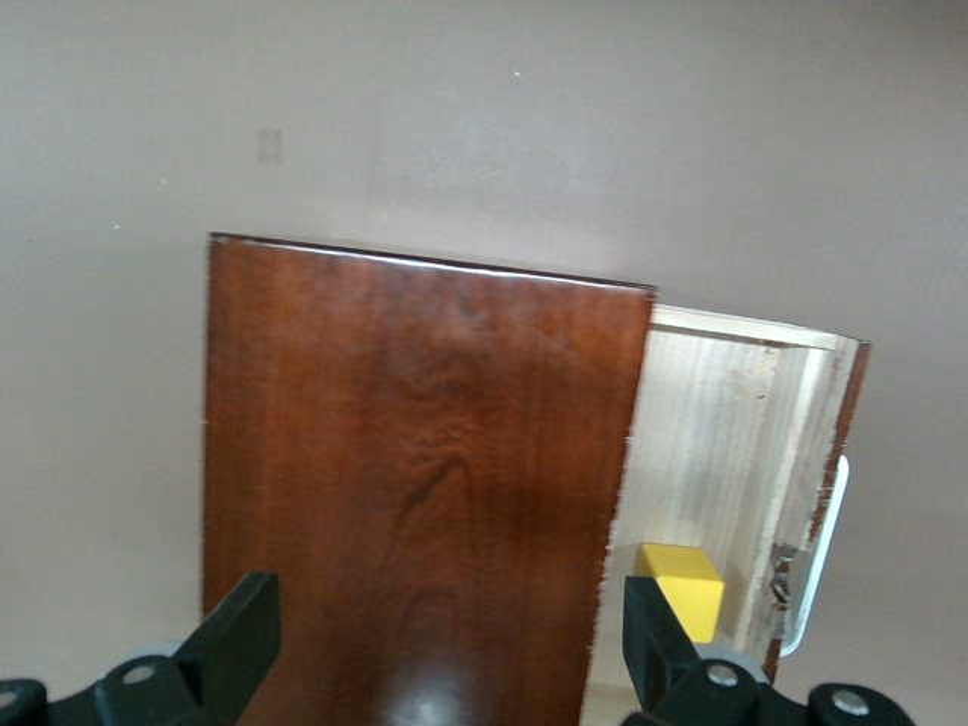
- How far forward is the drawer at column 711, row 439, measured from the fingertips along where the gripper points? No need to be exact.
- approx. 27 cm
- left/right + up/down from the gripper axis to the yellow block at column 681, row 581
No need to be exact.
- right by 14 cm, then down by 10 cm
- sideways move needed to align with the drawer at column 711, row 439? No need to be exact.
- right by 17 cm
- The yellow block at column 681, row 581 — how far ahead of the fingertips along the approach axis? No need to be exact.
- approx. 23 cm
